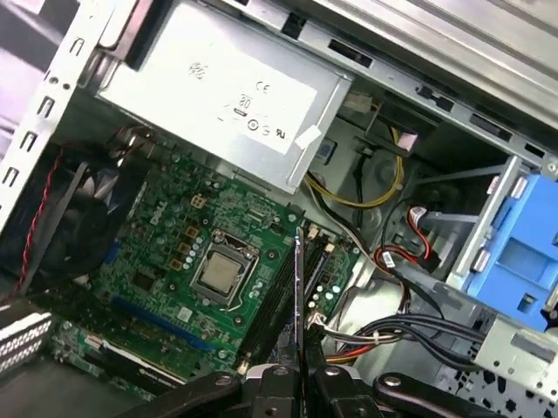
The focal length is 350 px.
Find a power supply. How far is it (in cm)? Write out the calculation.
Pixel: (217, 96)
Endpoints: (152, 49), (323, 137)
Apparent size = √((323 − 152)² + (137 − 49)²) = 192 px
Actual size ≈ 11.4 cm
Depth = focal length × actual size / apparent size = 350 × 11.4 / 192 = 20.8 cm
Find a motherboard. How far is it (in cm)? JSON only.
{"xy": [166, 253], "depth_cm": 35.0}
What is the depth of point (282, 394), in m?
0.095
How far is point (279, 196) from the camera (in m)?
0.357
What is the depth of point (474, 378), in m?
0.332
